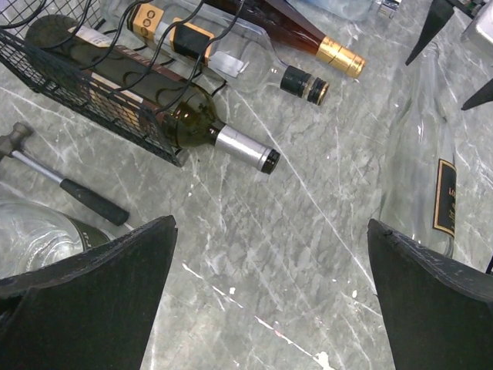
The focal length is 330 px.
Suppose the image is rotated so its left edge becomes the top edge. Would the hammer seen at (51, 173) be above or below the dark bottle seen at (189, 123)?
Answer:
Above.
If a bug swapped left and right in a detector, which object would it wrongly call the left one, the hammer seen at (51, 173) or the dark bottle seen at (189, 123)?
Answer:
The dark bottle.
